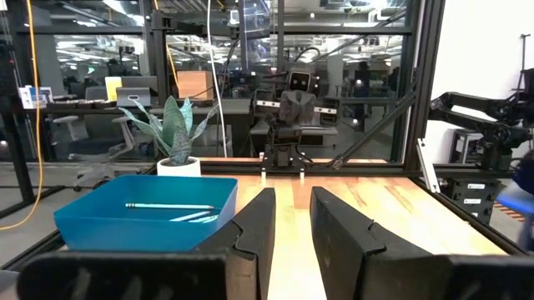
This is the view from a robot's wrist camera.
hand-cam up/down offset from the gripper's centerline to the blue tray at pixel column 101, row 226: 18.1 centimeters down
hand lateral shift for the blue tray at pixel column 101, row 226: 25.9 centimeters to the left
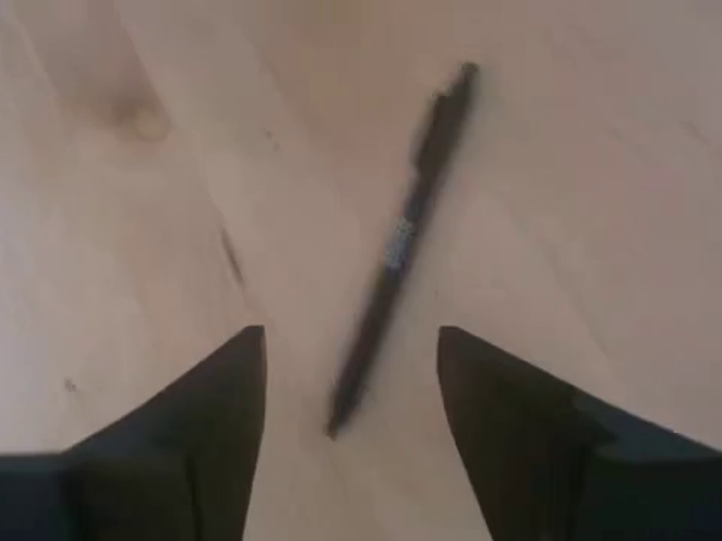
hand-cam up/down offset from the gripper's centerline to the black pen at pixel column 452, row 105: 4.9 centimeters up
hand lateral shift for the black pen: 4.2 centimeters to the right
